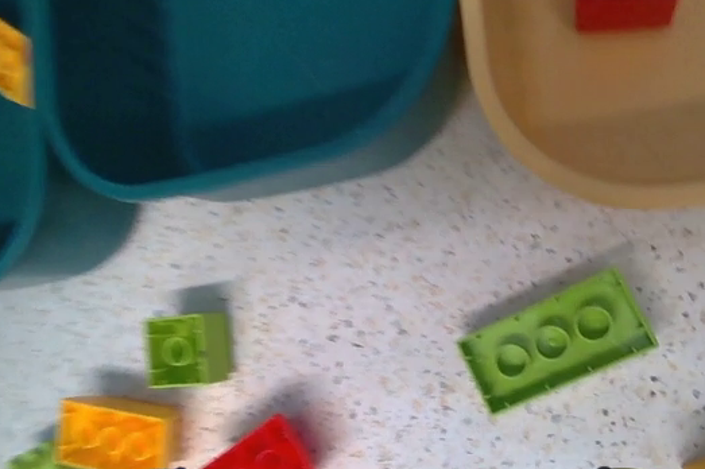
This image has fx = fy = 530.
### If the photo were rotated 90 degrees clockwise, which would be further right: the green lego at (x=568, y=336) or the orange-yellow lego at (x=121, y=437)?
[A] the orange-yellow lego [B] the green lego
B

### If the robot clears objects from right to left in the image, which does it pick first, the green lego at (x=568, y=336) or the orange-yellow lego at (x=121, y=437)?
[A] the orange-yellow lego [B] the green lego
B

### To slide the green lego at (x=568, y=336) toward the orange-yellow lego at (x=121, y=437), which way do I push it, right or left, from the camera's view?
[A] right [B] left
B

